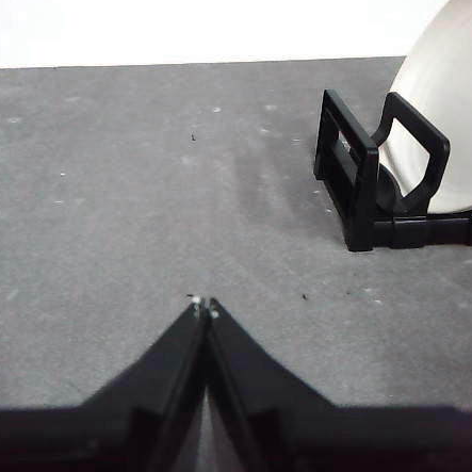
To point straight at the plate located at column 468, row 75, the robot's hand shifts in its camera picture up.
Looking through the camera, the plate is about 39cm away.
Measured sideways from the fingers, the position of the plate is 21cm to the right.
